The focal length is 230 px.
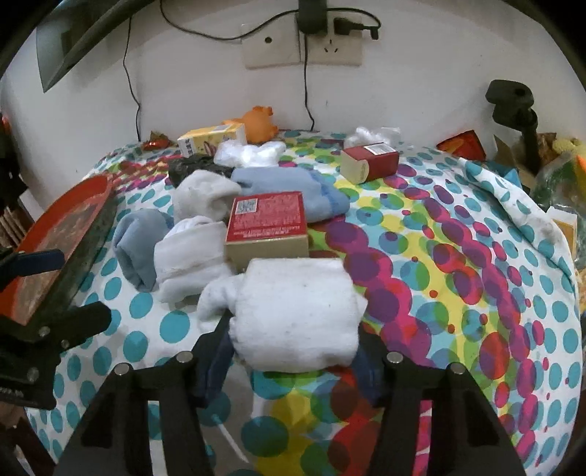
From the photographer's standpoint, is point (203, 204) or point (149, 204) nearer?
point (203, 204)

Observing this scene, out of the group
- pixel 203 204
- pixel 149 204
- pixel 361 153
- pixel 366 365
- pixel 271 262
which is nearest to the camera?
pixel 366 365

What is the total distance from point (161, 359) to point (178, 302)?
0.043 meters

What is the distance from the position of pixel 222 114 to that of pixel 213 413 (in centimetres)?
40.6

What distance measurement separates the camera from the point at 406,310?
0.412ft

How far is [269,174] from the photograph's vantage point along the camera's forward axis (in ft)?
0.567

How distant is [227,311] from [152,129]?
46.6 centimetres

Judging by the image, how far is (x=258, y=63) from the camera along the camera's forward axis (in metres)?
0.244

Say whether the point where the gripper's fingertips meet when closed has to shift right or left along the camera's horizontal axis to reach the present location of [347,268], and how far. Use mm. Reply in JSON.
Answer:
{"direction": "right", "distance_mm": 39}

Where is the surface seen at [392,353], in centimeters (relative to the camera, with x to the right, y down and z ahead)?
(4.1, 4.0, 7.6)

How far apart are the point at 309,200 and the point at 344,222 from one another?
0.116 ft

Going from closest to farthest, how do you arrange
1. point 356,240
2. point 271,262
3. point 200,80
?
point 271,262, point 356,240, point 200,80

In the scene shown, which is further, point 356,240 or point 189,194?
point 356,240

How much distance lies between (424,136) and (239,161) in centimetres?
28.5

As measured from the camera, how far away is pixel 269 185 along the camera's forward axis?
0.163m

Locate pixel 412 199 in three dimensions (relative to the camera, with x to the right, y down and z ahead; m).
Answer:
(0.123, -0.053, 0.195)

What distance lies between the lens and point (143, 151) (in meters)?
0.373

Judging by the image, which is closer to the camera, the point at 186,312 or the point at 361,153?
the point at 186,312

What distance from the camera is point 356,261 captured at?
0.507 feet

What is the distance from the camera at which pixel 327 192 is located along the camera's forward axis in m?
0.181

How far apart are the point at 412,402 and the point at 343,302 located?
5.0 centimetres

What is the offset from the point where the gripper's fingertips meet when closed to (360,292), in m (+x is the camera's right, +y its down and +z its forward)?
(0.045, -0.011, 0.009)

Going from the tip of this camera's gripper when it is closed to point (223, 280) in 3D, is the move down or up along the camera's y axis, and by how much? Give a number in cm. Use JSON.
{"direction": "up", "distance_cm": 2.2}

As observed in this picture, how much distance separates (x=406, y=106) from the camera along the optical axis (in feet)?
0.809

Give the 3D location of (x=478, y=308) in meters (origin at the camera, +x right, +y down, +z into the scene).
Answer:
(0.136, 0.040, 0.115)

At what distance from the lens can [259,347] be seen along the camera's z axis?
3.42 inches

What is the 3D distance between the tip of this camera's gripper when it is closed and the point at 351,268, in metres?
0.053
